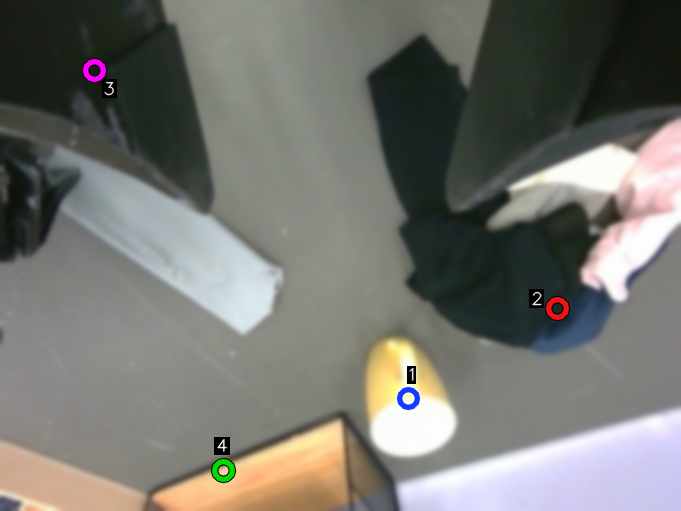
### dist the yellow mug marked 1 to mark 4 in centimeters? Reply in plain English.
Somewhere around 30.3 centimeters.

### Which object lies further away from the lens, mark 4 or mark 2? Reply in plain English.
It's mark 4.

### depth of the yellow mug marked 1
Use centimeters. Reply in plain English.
Roughly 36.9 centimeters.

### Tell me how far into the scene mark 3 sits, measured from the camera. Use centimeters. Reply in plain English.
Approximately 7.4 centimeters.

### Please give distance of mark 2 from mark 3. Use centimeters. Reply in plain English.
Best guess: 37.9 centimeters.

